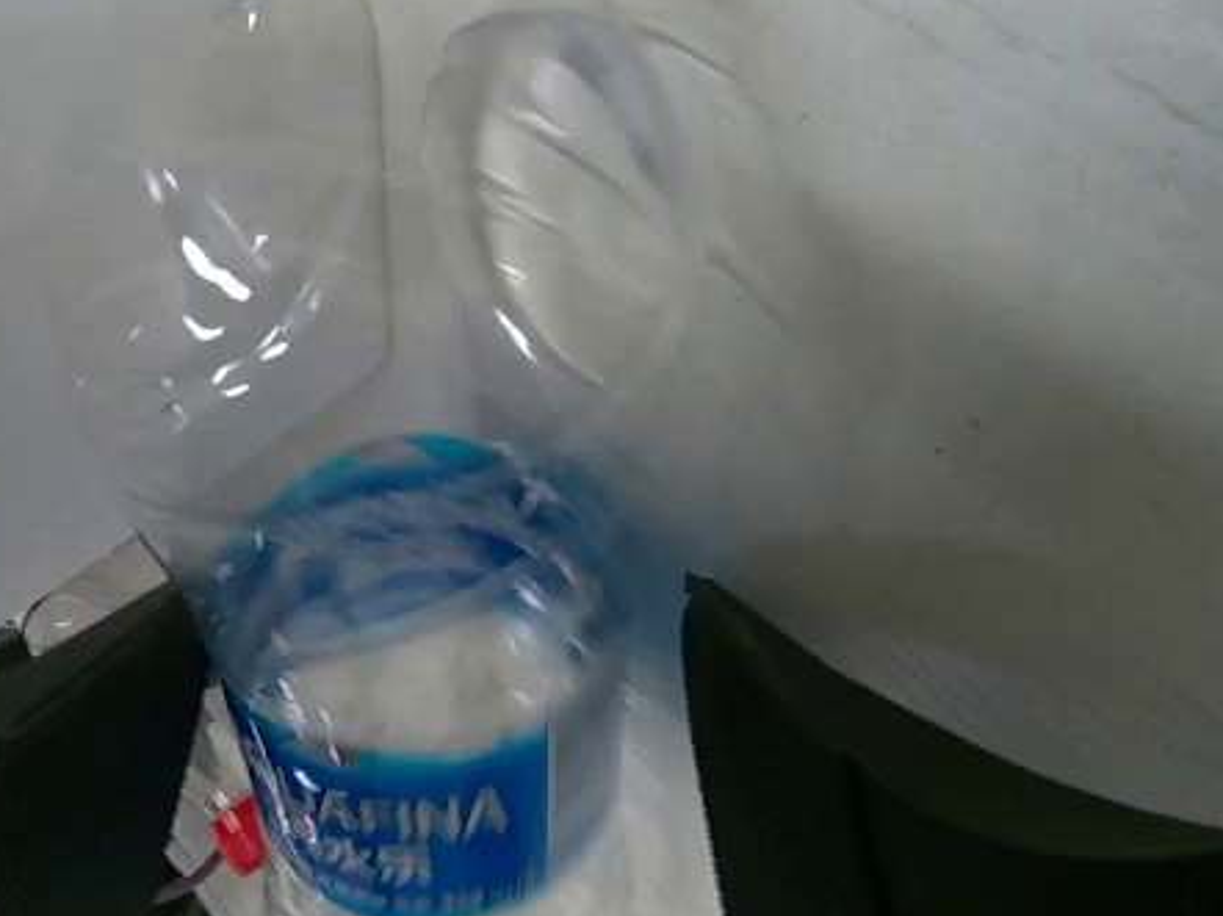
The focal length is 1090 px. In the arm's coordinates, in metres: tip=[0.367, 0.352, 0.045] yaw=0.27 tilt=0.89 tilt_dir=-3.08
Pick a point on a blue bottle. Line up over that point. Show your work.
Blue bottle: at (410, 817)
Spot straight below the gripper: (447, 593)
Error right in the picture ~ 0.019 m, after correcting for the viewing angle (in raw pixels, the point is left of the landing spot)
Error up in the picture ~ -0.009 m
Picture right, in the arm's axes = (cos(yaw), sin(yaw)) = (cos(0.27), sin(0.27)) = (0.964, 0.267)
Picture up, in the arm's axes = (-sin(yaw), cos(yaw)) = (-0.267, 0.964)
Move = error right * picture right + error up * picture up = 0.019 * (0.964, 0.267) + (-0.009) * (-0.267, 0.964) = (0.021, -0.004) m
New position = tip + move = (0.367, 0.352) + (0.021, -0.004) = (0.388, 0.348) m
Distance to move = sqrt(0.021**2 + (-0.004)**2) = 0.021 m
Lined up before the move (within 0.02 m)? 0.021 >= 0.02, so no
